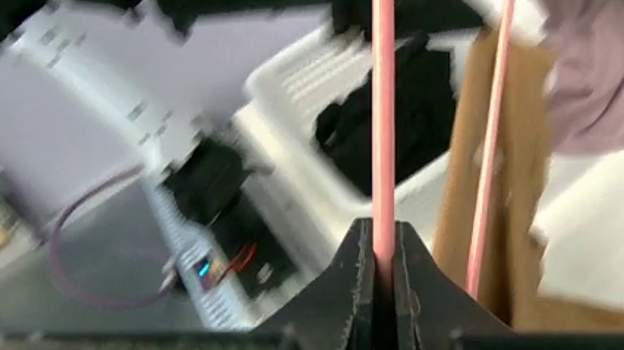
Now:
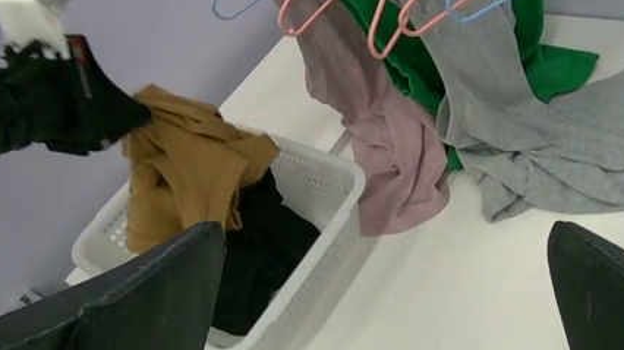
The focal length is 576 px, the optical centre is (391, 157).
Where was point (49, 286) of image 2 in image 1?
[218, 112]
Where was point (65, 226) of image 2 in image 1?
[246, 65]
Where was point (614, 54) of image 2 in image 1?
out of view
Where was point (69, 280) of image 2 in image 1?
[238, 114]
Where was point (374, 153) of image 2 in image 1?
[567, 68]
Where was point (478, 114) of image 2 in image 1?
out of view
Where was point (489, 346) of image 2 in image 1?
out of view
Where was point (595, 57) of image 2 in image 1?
out of view
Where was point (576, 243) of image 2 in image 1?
on the gripper
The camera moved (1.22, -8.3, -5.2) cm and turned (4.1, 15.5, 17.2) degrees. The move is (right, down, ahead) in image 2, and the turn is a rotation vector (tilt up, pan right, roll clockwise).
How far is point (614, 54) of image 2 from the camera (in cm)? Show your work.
Same point in image 1: out of view, so can't triangulate
Estimated depth ≈ 80.0 cm
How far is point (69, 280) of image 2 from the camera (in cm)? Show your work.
Same point in image 1: (238, 114)
Lens distortion: small
With the camera's turn undone = (238, 114) rotated by (-4.1, -15.5, -17.2) degrees = (55, 230)
Disparity in y = 230 - 280 = -50 px
Pixels from centre = 230 - 157 = 73 px
Depth = (focal length × move down - pixels from centre × move ahead) / disparity = (576 × (-8.3) - 73 × (-5.2)) / (-50) = (-4780.8 - (-379.6)) / (-50) = -4401.2 / (-50) = 88.0 cm
